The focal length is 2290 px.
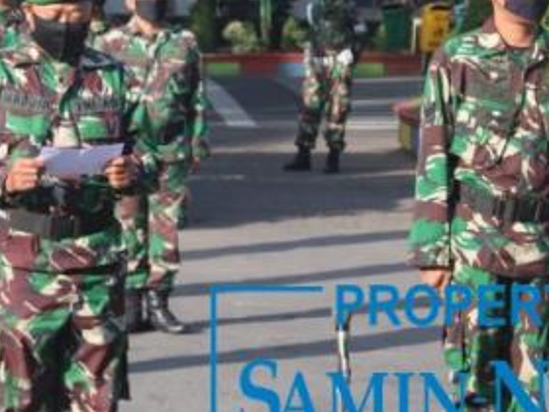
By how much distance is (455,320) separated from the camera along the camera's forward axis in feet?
25.0

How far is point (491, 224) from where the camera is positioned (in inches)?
297

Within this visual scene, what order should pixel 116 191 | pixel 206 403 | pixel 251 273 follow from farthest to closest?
pixel 251 273 > pixel 206 403 > pixel 116 191

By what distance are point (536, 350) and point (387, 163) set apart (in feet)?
45.7

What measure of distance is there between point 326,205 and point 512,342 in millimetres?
10357

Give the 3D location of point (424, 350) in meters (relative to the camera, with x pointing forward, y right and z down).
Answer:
(11.52, 0.75, 0.72)

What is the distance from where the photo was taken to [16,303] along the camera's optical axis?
7.34 m

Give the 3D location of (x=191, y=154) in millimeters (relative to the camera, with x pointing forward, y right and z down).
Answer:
(11789, -430, -268)

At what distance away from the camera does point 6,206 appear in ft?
24.3

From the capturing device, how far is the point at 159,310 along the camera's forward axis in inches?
469

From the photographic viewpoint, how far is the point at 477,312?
756cm

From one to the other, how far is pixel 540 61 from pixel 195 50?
4.35m

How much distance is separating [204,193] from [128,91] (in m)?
10.8

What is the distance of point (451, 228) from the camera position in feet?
25.0

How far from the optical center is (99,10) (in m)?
13.3

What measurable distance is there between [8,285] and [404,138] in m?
15.3

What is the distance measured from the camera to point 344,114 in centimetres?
2041

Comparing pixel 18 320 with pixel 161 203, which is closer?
pixel 18 320

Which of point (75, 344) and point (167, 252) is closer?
point (75, 344)

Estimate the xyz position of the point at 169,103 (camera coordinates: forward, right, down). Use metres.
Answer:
(11.60, -0.53, -0.52)

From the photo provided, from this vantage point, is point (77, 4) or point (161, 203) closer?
point (77, 4)

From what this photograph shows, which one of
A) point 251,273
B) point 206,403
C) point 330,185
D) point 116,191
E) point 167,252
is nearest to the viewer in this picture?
point 116,191

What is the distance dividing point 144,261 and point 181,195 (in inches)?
18.0
